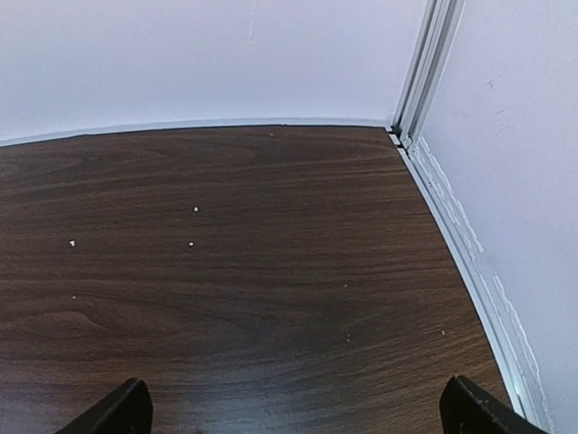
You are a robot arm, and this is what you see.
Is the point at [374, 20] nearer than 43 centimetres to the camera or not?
yes
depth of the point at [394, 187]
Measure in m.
0.340 metres from the camera.
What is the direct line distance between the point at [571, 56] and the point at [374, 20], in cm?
Looks like 21.8 centimetres.
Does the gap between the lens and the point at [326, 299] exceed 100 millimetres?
yes
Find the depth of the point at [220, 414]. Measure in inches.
It's roughly 7.3 inches from the lens.
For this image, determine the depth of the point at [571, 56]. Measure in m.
That's 0.185 metres.
